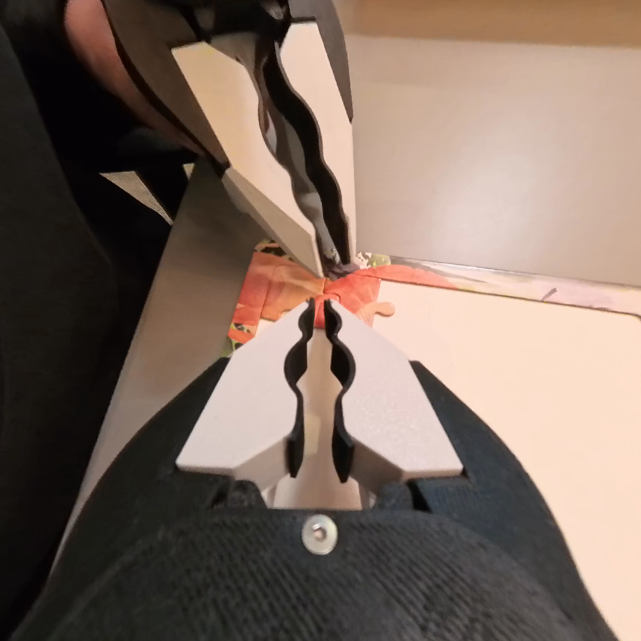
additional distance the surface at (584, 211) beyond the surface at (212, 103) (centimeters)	5
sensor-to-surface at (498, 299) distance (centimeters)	16
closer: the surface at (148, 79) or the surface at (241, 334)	surface at (148, 79)
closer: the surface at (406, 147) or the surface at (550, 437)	surface at (550, 437)
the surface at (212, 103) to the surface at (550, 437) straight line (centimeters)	20
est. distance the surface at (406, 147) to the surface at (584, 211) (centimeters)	11
